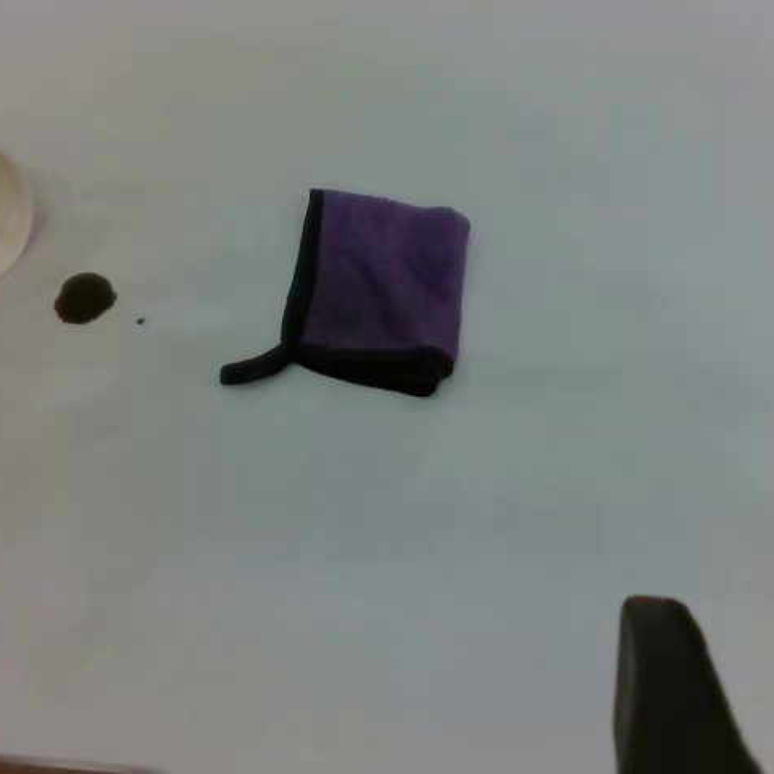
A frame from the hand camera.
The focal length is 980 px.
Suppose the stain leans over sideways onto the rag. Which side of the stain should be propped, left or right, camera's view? right
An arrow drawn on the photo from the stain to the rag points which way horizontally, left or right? right
